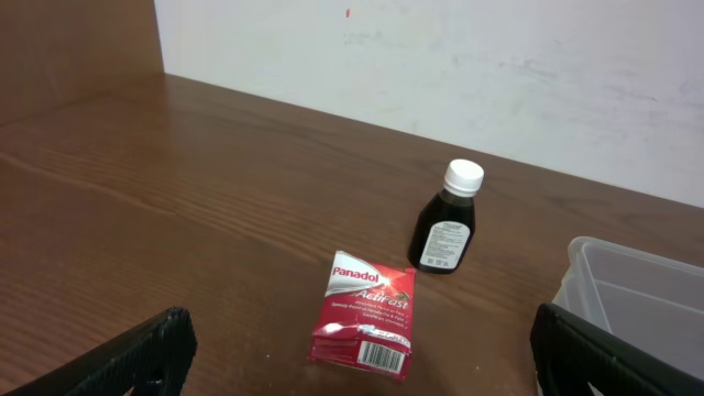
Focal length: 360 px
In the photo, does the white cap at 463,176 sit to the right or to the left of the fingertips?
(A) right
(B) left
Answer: (A) right
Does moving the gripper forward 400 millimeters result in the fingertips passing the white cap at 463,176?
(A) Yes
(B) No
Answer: (A) Yes
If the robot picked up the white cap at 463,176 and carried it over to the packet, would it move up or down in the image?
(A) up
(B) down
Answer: (B) down
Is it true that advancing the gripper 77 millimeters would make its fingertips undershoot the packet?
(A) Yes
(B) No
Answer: (A) Yes
